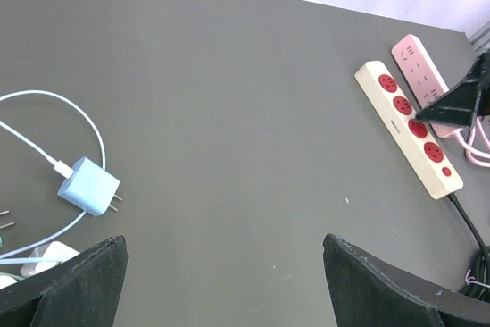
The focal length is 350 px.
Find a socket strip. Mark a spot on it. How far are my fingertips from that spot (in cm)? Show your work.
Where the fingertips would meet: at (223, 244), depth ≈ 14.9 cm
Socket strip: at (436, 171), depth ≈ 52.2 cm
Ahead = object depth - fingertip depth = 52.2 - 14.9 = 37.3 cm
Right of the fingertips ≈ 32.3 cm
Down from the fingertips ≈ -6.0 cm
Total distance = √(ahead² + right² + down²) = √(37.3² + 32.3² + (-6.0)²) = 49.7 cm
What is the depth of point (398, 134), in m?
0.556
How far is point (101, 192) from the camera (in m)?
0.333
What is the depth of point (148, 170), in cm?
39.4
